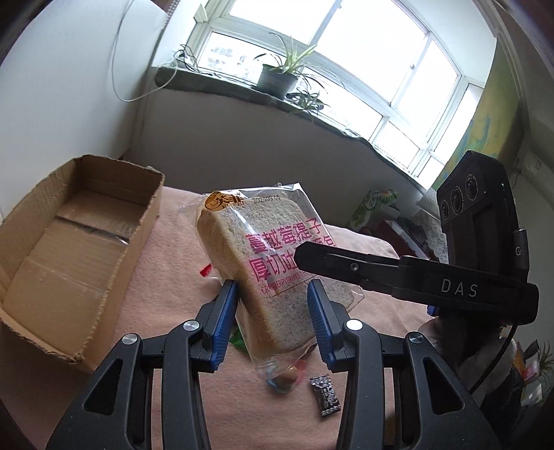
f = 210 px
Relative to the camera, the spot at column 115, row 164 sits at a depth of 237 mm.
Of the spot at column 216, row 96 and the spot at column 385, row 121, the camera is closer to the spot at column 216, row 96.
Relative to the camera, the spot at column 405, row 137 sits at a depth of 1664 mm.
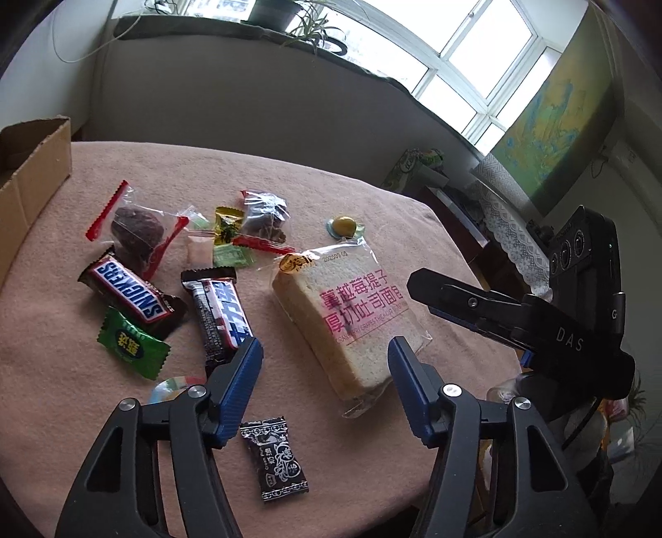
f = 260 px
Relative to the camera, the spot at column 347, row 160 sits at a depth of 852 mm.
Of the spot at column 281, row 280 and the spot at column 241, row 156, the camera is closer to the spot at column 281, row 280.
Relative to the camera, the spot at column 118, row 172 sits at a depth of 185 mm.
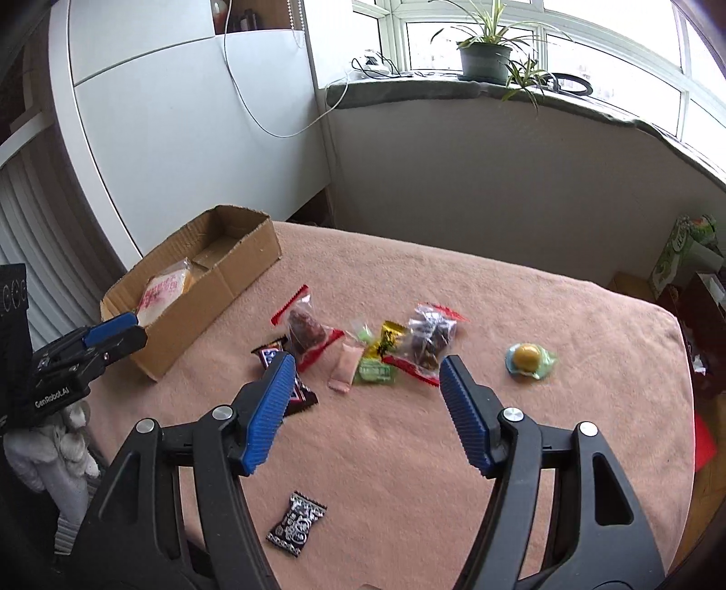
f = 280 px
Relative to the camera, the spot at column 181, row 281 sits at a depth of 303 mm.
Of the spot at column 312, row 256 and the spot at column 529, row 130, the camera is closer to the spot at column 312, row 256.
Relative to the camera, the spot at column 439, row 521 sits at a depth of 141 mm.
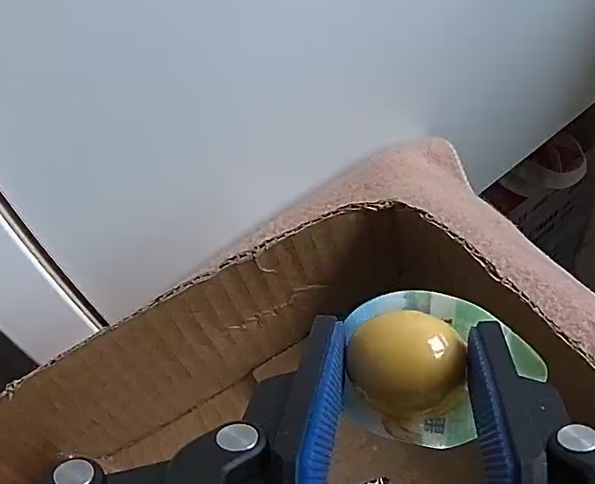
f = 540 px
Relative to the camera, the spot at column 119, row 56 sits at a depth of 205 mm.
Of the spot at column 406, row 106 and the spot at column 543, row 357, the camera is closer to the spot at column 543, row 357.
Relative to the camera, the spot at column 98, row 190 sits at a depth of 237 mm.
